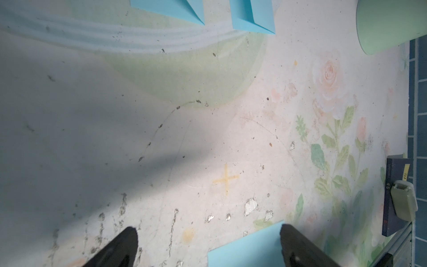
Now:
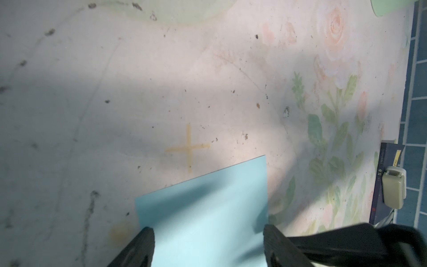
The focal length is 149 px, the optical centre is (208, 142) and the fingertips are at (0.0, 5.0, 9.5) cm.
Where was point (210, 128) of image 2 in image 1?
[239, 164]
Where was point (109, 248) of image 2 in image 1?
[182, 244]
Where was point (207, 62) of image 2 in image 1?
[236, 123]
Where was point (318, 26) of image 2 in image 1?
[314, 78]
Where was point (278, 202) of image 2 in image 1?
[289, 215]
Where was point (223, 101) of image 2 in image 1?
[246, 145]
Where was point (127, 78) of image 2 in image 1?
[193, 142]
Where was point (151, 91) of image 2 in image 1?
[205, 147]
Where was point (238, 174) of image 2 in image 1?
[258, 195]
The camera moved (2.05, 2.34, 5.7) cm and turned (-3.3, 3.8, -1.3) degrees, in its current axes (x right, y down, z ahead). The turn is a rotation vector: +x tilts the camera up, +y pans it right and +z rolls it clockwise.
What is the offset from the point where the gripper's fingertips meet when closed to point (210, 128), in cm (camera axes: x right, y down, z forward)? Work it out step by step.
Same point in image 1: (239, 164)
Lens distortion: small, but non-square pixels can throw off triangulation
Depth: about 10.9 cm
Right of the camera = (x - centre x) * depth / focal length = (210 - 208) * 10.9 / 149 = 0.1 cm
Down from the camera = (y - centre y) * depth / focal length = (128 - 142) * 10.9 / 149 = -1.0 cm
Offset = (right, down, depth) - fingertips = (0.1, -1.0, 10.9) - (0.0, 5.0, 9.5) = (0.1, -6.0, 1.4) cm
Between the fingers? no
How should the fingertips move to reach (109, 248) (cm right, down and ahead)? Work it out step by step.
Same point in image 1: (182, 244)
Lens distortion: small
Corrected for the turn = (182, 244) rotated by (3.3, -3.8, 1.3) degrees = (171, 232)
Shift in x = 171 - 109 = 62 px
Pixels from centre = 171 - 208 = -37 px
Depth = (focal length * move right - pixels from centre * move ahead) / shift = (149 * 2.05 - (-37) * 5.7) / 62 = (305.45 - (-210.9)) / 62 = 516.35 / 62 = 8.3 cm
Right of the camera: about -5.5 cm
Down from the camera: about 5.5 cm
Offset = (right, down, depth) - fingertips = (-5.5, 5.5, 8.3) - (0.0, 5.0, 9.5) = (-5.5, 0.5, -1.2) cm
Between the fingers? no
